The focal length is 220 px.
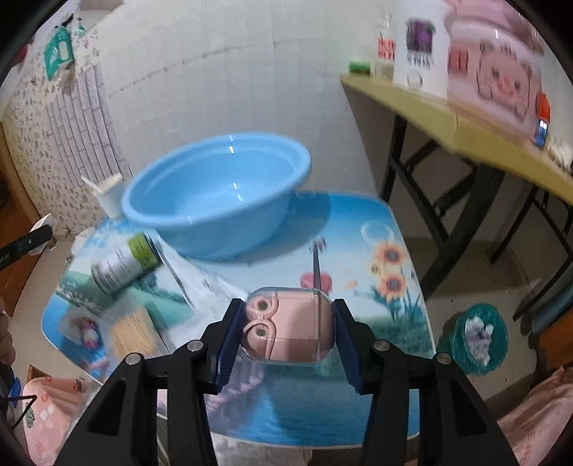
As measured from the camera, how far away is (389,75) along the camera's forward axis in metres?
0.416

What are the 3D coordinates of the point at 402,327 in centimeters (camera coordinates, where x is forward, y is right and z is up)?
(19.1, 11.8, -8.2)

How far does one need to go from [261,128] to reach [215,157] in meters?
0.374

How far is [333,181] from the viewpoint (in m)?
0.768

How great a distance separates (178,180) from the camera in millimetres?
327

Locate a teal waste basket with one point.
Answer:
(480, 341)

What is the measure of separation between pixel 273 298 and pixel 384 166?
0.760 metres

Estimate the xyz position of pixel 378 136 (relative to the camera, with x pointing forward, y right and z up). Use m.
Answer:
(0.620, 0.302, 0.366)

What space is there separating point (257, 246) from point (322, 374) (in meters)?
0.174

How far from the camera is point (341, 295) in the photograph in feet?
0.737

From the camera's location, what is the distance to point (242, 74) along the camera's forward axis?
0.507 metres

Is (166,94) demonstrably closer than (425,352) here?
No

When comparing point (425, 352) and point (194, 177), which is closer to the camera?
point (425, 352)

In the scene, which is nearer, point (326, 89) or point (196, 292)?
point (196, 292)

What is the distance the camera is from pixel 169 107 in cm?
57.4

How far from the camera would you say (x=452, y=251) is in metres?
0.293

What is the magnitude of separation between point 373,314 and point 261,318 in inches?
5.92

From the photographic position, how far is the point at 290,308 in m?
0.101
